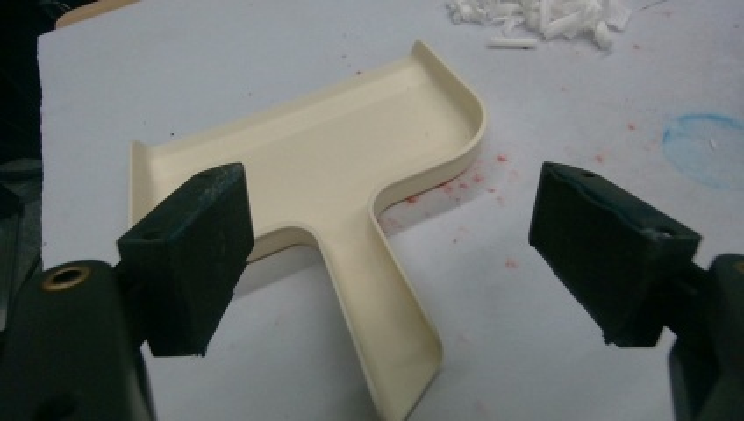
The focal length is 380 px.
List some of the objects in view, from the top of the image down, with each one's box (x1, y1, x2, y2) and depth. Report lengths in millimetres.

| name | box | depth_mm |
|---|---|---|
| white foam piece | [544, 11, 584, 40] | 248 |
| white foam piece | [595, 21, 612, 49] | 235 |
| white foam piece | [488, 37, 537, 49] | 241 |
| cream plastic scoop tray | [130, 42, 486, 421] | 199 |

